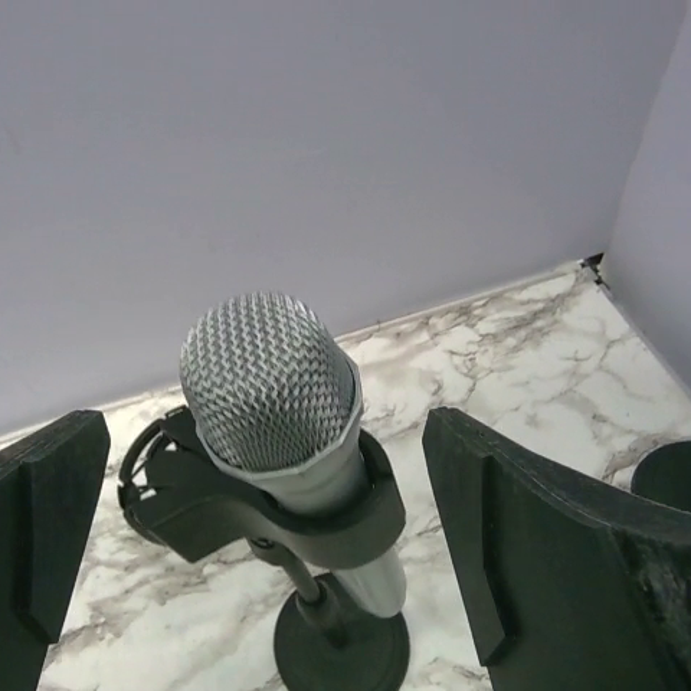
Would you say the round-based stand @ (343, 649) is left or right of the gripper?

right

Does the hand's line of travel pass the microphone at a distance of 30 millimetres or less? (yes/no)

yes

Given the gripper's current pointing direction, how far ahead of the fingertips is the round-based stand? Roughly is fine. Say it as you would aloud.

twenty-two millimetres

